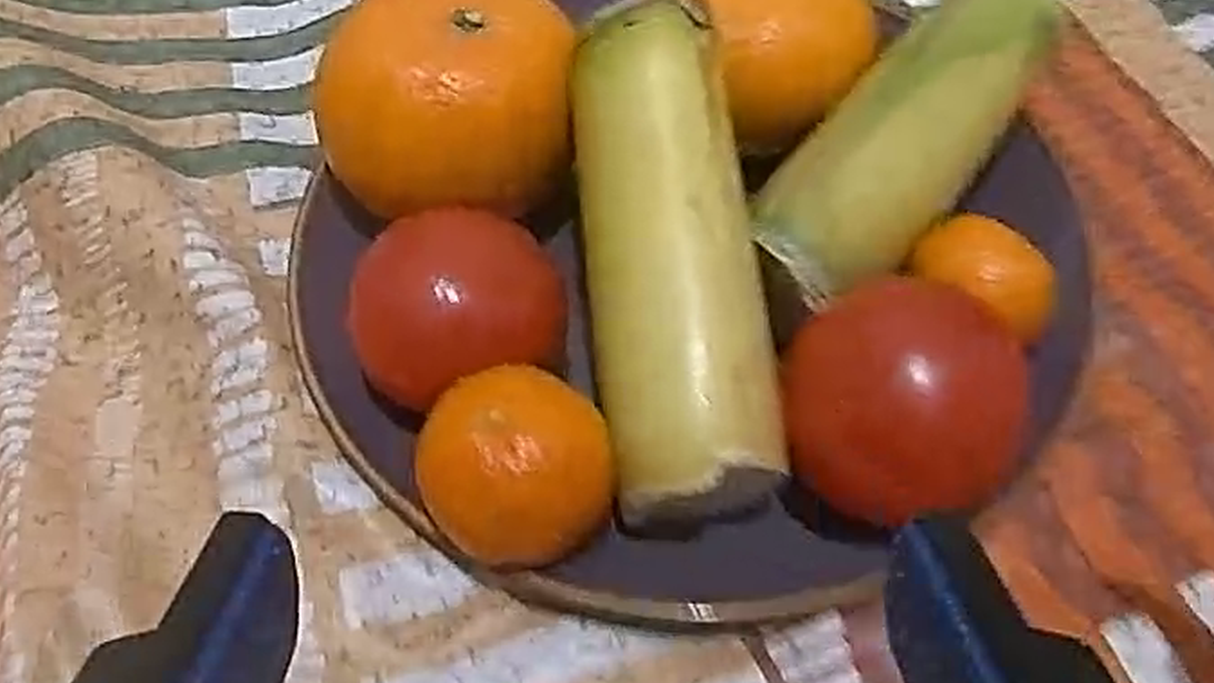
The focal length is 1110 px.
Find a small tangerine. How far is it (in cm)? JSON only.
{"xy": [516, 464], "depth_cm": 19.7}
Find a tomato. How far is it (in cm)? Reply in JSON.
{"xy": [901, 399], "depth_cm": 19.6}
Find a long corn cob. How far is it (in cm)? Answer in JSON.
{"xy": [679, 276], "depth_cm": 21.4}
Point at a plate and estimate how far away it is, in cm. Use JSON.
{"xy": [1065, 260], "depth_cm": 25.1}
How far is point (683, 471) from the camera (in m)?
0.200
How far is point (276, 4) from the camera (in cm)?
33.3
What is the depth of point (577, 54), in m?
0.240
